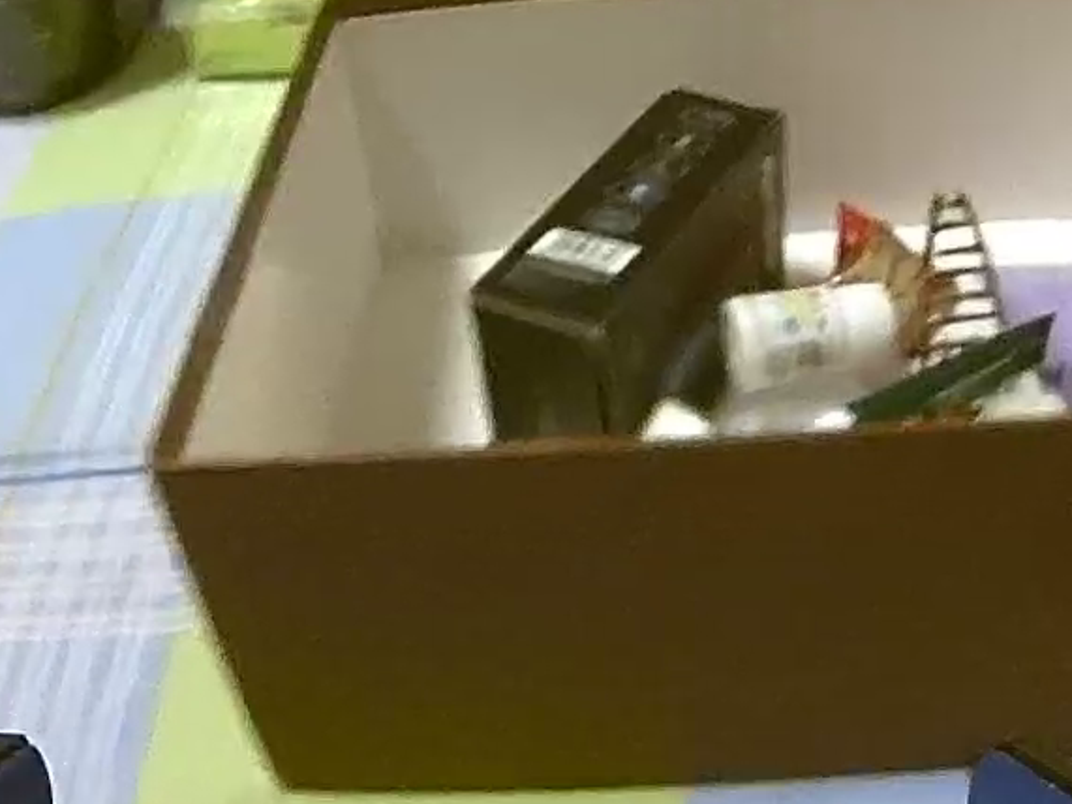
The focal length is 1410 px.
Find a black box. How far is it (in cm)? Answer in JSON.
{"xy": [592, 310], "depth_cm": 37.6}
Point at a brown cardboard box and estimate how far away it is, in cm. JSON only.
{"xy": [425, 607], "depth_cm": 31.2}
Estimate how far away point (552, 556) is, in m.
0.30
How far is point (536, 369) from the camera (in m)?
0.39
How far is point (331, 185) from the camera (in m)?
0.46
